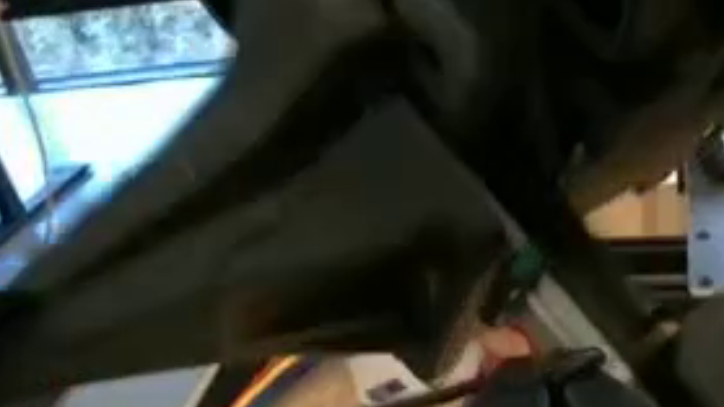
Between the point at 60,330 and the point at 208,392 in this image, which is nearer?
the point at 60,330

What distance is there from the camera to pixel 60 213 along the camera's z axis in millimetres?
2945

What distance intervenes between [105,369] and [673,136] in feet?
0.348

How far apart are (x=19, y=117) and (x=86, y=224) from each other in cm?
375.5

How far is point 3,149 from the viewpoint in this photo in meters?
3.373

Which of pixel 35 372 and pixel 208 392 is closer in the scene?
pixel 35 372

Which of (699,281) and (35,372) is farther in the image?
(699,281)

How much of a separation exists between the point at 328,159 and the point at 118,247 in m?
0.036

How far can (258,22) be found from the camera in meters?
0.152

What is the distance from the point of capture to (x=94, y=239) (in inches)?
5.36

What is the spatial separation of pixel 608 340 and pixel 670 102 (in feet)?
0.135

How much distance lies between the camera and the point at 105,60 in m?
3.818

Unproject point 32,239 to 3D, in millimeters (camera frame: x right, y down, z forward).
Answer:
(-1042, 122, 2796)

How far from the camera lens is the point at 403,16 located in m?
0.143

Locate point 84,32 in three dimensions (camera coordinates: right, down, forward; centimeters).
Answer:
(-117.5, -72.6, 379.2)

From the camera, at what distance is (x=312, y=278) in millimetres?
134

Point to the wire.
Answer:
[483, 382]

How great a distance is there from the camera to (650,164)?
6.23 inches
